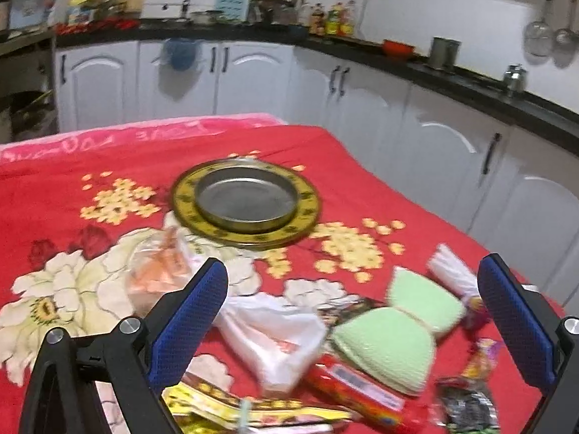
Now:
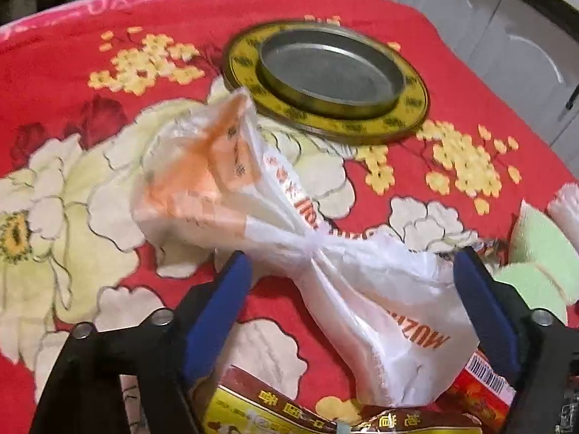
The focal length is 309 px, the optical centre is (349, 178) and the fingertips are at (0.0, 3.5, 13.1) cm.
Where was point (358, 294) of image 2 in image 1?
[250, 328]
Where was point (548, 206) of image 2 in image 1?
[427, 265]
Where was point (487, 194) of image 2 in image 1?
[369, 267]
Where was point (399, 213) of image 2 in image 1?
[292, 289]
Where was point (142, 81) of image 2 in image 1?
[118, 215]
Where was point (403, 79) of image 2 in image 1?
[298, 197]
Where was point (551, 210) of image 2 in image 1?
[428, 268]
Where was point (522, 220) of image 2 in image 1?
[395, 280]
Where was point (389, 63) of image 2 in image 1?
[289, 185]
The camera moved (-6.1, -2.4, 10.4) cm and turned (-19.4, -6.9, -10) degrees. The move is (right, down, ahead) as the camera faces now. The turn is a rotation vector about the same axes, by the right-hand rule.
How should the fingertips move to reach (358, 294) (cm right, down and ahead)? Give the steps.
Same point in image 1: (250, 328)
Lens distortion: too large to triangulate
Depth ≈ 11.6 cm
Right of the camera ≈ 0.4 cm
Down from the camera ≈ 4.6 cm
Offset = (right, down, depth) - fingertips = (0.4, 4.6, 11.6) - (0.0, 3.5, 13.1) = (0.4, 1.1, -1.5) cm
Between the fingers? yes
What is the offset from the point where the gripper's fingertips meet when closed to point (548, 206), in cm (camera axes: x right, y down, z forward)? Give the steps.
Same point in image 1: (427, 265)
Lens distortion: too large to triangulate
Depth ≈ 24.1 cm
Right of the camera ≈ 18.4 cm
Down from the camera ≈ 2.6 cm
Offset = (right, down, depth) - fingertips = (18.4, 2.6, 24.1) - (0.0, 3.5, 13.1) = (18.4, -0.9, 11.0) cm
Between the fingers? no
